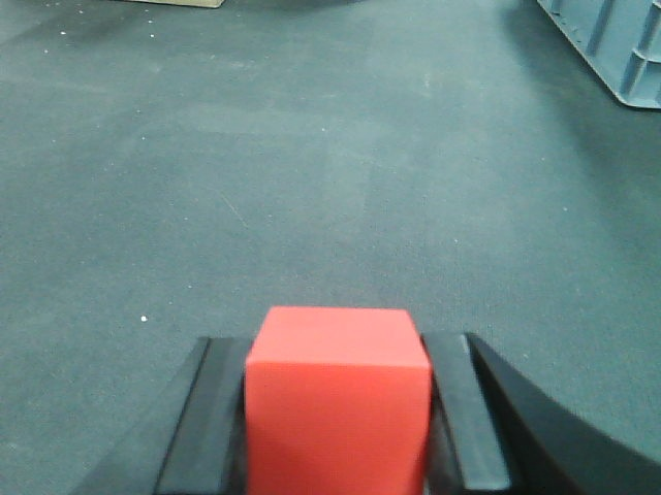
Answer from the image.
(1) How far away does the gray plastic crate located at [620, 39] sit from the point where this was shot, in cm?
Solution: 72.9
